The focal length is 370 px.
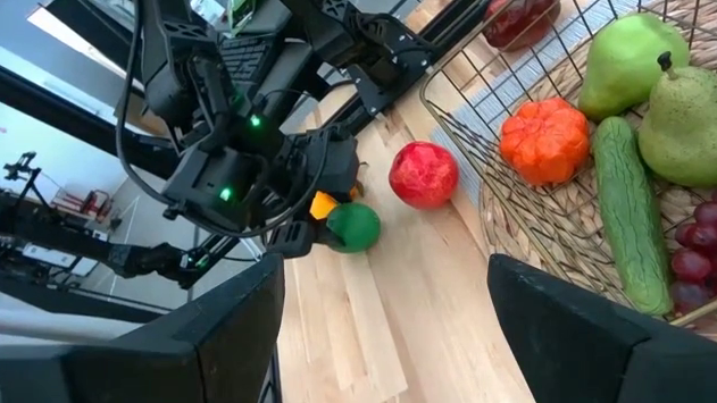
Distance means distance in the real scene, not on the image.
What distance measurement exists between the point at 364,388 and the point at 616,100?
0.39 metres

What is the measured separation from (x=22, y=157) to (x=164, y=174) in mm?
5588

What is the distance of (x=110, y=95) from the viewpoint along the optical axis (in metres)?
5.12

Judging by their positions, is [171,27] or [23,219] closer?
[171,27]

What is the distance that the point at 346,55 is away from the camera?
0.54 metres

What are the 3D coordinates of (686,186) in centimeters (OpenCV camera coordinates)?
(26.1, -1.2, 29.0)

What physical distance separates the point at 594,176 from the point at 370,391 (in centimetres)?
32.3

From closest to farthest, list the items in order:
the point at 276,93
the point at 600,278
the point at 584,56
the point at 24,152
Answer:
the point at 600,278 → the point at 584,56 → the point at 276,93 → the point at 24,152

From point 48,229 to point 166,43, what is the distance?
53.1 centimetres

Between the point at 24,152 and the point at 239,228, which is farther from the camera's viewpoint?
the point at 24,152

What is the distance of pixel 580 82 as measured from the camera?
39.4cm

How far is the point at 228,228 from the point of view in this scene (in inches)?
13.32

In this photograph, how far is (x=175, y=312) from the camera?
0.07 m

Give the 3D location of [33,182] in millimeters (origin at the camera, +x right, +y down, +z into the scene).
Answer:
(-4242, -252, 4727)

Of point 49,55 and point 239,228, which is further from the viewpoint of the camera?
point 49,55

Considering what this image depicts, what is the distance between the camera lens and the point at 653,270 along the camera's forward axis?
9.85 inches

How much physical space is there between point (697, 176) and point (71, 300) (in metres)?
2.64

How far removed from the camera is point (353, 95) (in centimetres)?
68.0

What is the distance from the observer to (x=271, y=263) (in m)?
0.10

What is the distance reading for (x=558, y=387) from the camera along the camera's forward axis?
0.251ft

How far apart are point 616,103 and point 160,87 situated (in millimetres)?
404

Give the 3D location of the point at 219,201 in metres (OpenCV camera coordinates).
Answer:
(-0.120, 0.000, 0.317)

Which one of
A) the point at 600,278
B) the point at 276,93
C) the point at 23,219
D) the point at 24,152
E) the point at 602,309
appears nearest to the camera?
the point at 602,309
